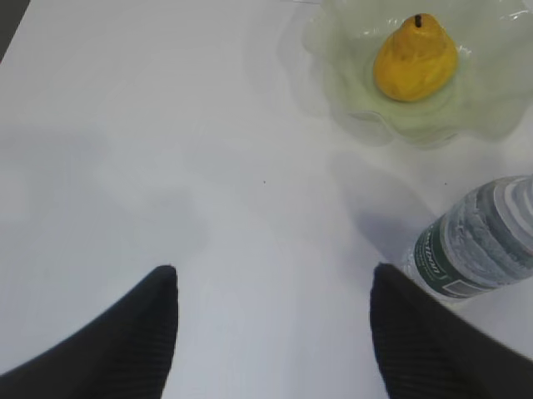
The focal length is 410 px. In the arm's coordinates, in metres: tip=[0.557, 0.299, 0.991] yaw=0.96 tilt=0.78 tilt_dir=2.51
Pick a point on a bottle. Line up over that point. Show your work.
Bottle: pixel (475, 251)
Going straight down, the gripper lands at: (265, 340)
Gap right in the image ≈ 0.119 m
Gap up in the image ≈ 0.043 m
Image right, in the arm's axes = (cos(yaw), sin(yaw)) = (cos(0.96), sin(0.96)) = (0.574, 0.819)
Image up, in the arm's axes = (-sin(yaw), cos(yaw)) = (-0.819, 0.574)
Move = gap right × image right + gap up × image up = 0.119 × (0.574, 0.819) + 0.043 × (-0.819, 0.574) = (0.033, 0.122) m
Goal = tip + move = (0.557, 0.299) + (0.033, 0.122) = (0.590, 0.421) m
Length of the move = √(0.033² + 0.122²) = 0.126 m
Lined up to begin with (within 0.02 m)? 0.126 ≥ 0.02, so no
